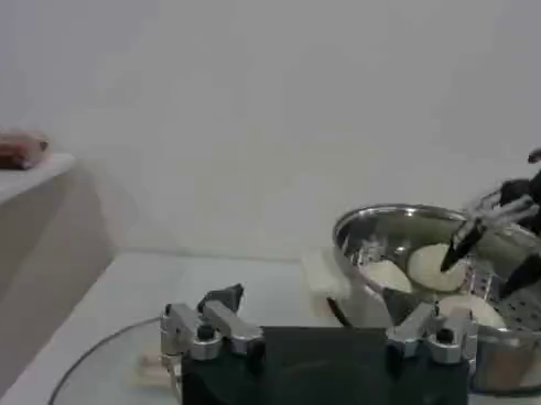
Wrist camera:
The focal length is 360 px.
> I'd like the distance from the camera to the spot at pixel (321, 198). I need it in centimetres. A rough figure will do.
74 centimetres
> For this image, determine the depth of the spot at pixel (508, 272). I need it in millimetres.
488 millimetres
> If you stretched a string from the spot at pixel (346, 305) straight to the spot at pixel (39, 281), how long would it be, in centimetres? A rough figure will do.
76 centimetres
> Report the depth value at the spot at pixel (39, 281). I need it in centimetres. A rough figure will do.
85 centimetres
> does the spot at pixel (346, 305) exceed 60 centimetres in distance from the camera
Nope
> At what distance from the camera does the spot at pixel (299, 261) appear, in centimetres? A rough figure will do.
79 centimetres
